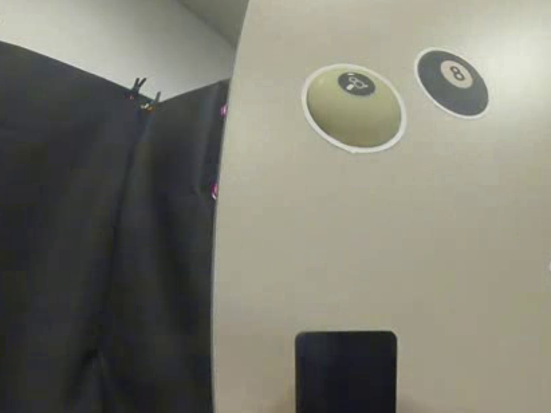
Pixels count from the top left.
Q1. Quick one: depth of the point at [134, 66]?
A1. 192.1 cm.

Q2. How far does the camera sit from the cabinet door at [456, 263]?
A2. 18.1 cm.

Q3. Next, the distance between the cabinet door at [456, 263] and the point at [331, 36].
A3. 13.8 cm.

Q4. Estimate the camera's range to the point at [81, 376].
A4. 86.6 cm.

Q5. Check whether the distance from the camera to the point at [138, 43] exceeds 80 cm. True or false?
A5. True.

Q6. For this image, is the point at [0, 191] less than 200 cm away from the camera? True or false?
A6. True.

